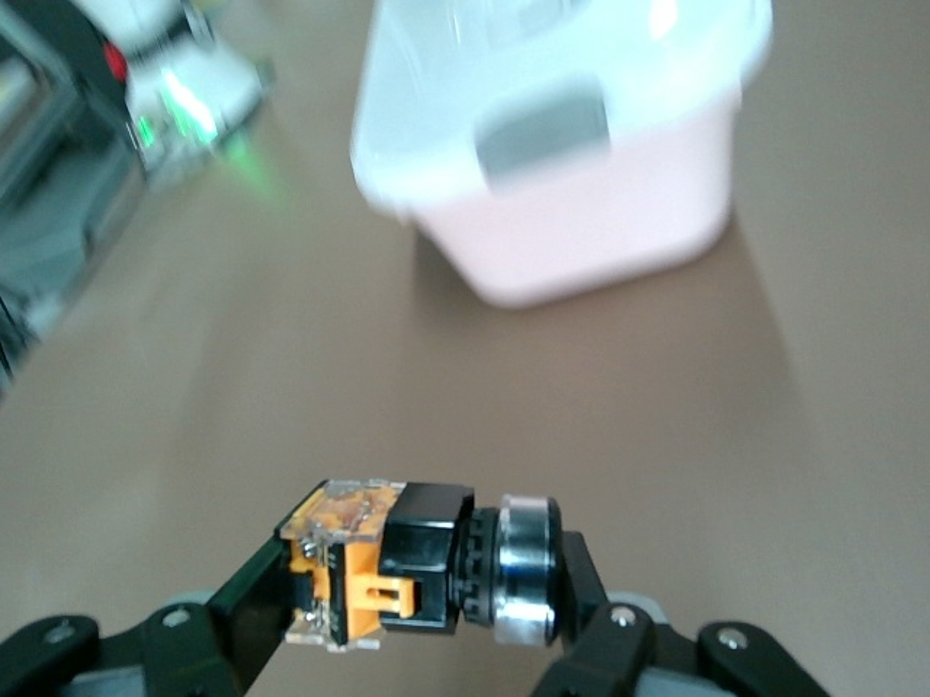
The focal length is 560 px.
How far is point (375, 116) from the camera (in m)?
0.336
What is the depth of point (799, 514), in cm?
27.1
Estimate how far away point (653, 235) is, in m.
0.340
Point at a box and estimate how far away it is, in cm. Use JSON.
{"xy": [550, 137], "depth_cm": 26.7}
